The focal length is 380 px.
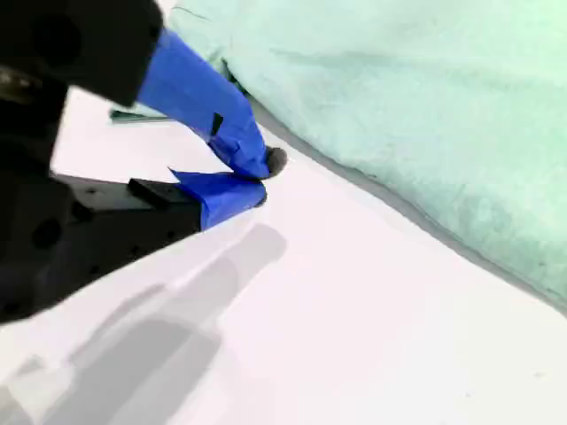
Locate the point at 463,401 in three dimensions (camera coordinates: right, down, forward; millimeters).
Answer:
(42, 56, 102)

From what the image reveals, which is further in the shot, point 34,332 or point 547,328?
point 34,332

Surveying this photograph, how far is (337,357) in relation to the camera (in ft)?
0.391

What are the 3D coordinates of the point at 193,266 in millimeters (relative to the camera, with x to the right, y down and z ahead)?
(-47, 29, 163)

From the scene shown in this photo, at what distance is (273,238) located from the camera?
160mm

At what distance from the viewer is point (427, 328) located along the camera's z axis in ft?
0.383

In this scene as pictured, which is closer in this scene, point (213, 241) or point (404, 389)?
point (404, 389)

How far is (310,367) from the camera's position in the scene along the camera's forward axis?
120mm

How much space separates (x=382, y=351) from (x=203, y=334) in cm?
6.4

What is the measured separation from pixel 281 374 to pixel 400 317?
42 millimetres

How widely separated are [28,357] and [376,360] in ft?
0.457

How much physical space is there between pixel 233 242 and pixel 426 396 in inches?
3.79

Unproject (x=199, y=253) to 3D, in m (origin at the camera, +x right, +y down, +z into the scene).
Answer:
(-0.045, 0.024, 0.167)

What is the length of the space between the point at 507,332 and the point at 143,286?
13.7cm

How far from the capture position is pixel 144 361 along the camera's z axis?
0.139 meters

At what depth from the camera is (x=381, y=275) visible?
13.3 cm

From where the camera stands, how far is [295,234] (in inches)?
6.22

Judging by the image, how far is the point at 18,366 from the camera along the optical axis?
156 millimetres

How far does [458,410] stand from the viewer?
0.101 meters

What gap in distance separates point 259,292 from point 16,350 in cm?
10.7

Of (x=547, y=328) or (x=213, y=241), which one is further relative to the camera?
(x=213, y=241)
